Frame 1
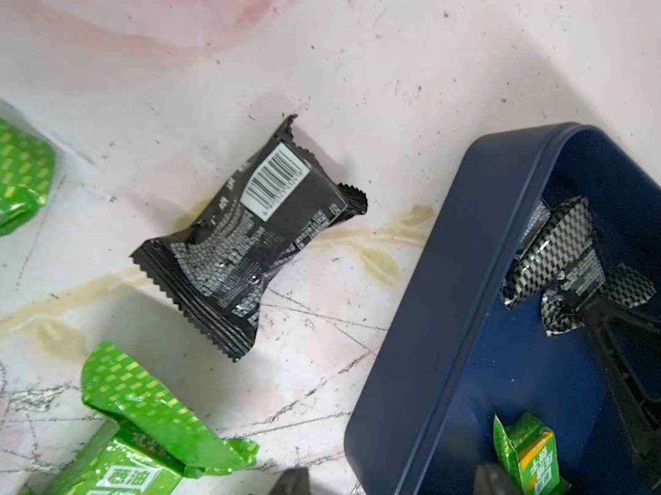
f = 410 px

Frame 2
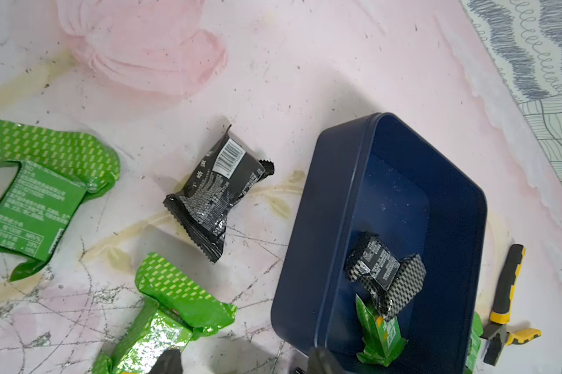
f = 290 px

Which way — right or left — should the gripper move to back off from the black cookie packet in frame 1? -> Right.
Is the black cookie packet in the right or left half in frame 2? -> Right.
